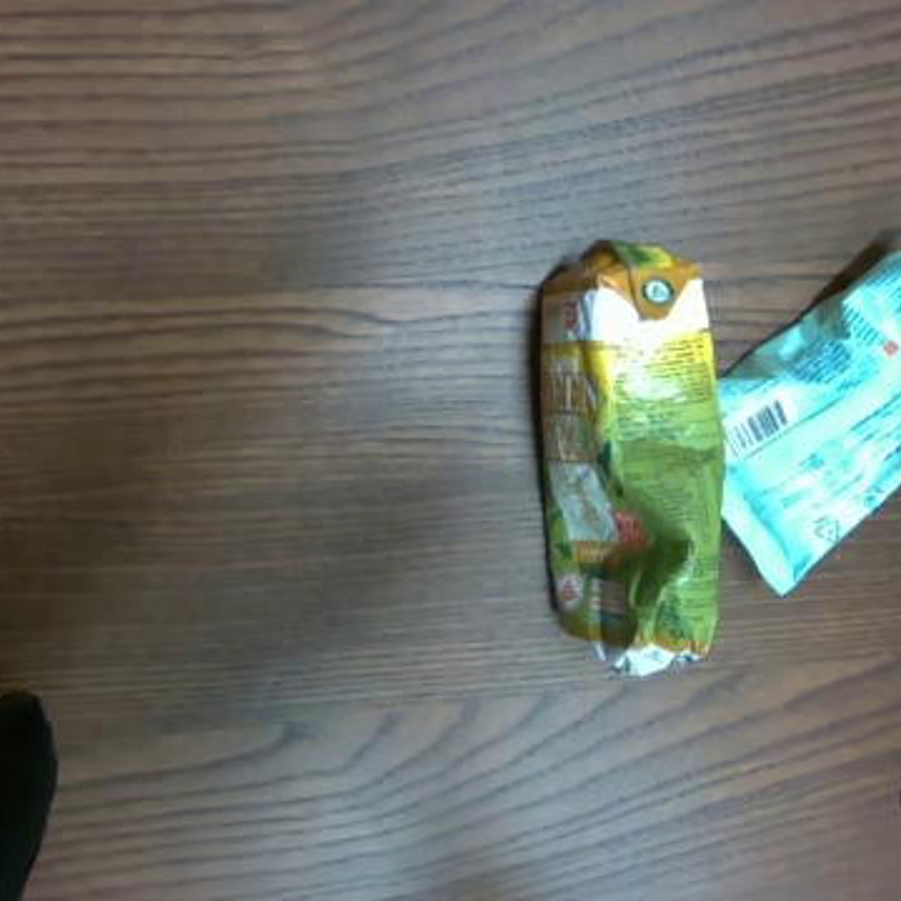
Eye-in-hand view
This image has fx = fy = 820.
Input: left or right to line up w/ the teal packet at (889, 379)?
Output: right
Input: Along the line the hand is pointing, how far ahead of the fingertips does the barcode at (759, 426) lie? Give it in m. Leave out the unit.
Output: 0.198
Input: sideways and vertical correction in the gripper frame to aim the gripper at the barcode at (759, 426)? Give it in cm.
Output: right 10.6; down 4.9
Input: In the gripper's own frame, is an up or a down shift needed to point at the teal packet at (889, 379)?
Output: down
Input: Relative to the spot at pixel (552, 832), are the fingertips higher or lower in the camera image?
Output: higher
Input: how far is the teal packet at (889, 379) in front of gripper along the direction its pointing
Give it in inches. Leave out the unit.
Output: 8.2
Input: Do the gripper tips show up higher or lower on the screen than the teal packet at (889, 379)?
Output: lower
